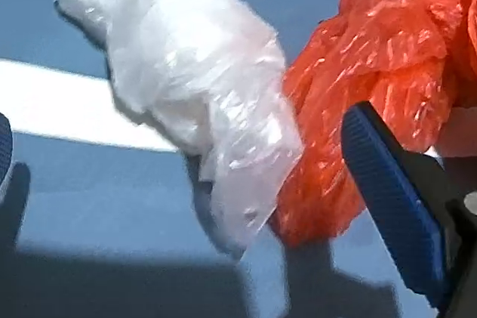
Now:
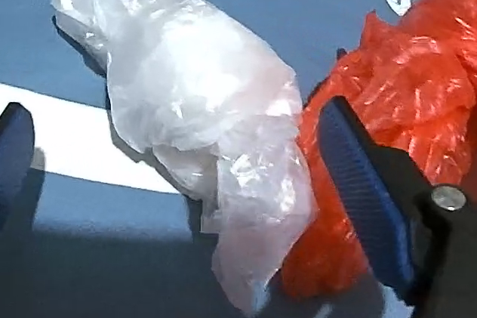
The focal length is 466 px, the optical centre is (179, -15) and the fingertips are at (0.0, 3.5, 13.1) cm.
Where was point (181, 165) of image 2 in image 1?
[177, 121]
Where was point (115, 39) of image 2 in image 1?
[113, 9]
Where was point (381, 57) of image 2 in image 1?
[354, 15]
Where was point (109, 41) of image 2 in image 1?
[108, 12]
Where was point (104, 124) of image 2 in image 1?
[106, 92]
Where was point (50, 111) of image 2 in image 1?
[54, 84]
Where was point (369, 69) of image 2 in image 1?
[345, 27]
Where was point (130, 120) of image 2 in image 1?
[130, 80]
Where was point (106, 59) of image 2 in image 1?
[105, 29]
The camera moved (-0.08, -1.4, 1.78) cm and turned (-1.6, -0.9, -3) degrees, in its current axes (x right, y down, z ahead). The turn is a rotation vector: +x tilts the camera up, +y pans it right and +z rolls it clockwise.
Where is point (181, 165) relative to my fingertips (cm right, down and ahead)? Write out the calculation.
In image 1: (177, 121)
Lens distortion: too large to triangulate
Depth by eye: about 12.9 cm
Right of the camera: about 0.1 cm
Down from the camera: about 5.3 cm
Offset = (right, down, depth) - fingertips = (0.1, 5.3, 12.9) - (0.0, 3.5, 13.1) = (0.1, 1.8, -0.2) cm
Between the fingers? maybe
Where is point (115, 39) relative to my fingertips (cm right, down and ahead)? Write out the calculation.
In image 1: (113, 9)
Lens distortion: small
Corrected for the turn = (113, 9) rotated by (1.6, 0.9, 3) degrees = (120, -7)
Shift in y = -7 - 39 = -46 px
Pixels from centre = -7 - (-15) = 8 px
Depth = (focal length * move down - pixels from centre * move ahead) / shift = (466 * (-1.4) - 8 * 1.78) / (-46) = (-652.4 - 14.24) / (-46) = -666.64 / (-46) = 14.5 cm
Right of the camera = (x - centre x) * depth / focal length = (115 - 179) * 14.5 / 466 = -2.0 cm
Down from the camera = (y - centre y) * depth / focal length = (39 - (-15)) * 14.5 / 466 = 1.7 cm
Offset = (right, down, depth) - fingertips = (-2.0, 1.7, 14.5) - (0.0, 3.5, 13.1) = (-2.0, -1.8, 1.4) cm
Between the fingers? no
